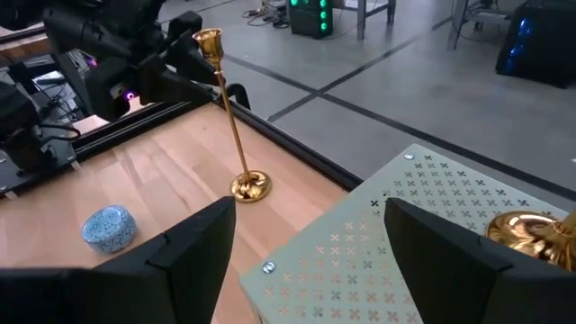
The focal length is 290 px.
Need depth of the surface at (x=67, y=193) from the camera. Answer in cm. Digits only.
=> 51.2
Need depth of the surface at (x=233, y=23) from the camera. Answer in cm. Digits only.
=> 422.0
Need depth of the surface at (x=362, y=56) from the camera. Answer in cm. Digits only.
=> 281.3
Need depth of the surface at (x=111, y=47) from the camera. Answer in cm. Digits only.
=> 32.1
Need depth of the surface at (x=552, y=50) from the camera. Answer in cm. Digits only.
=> 196.5
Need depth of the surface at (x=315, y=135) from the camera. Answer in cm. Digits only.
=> 196.0
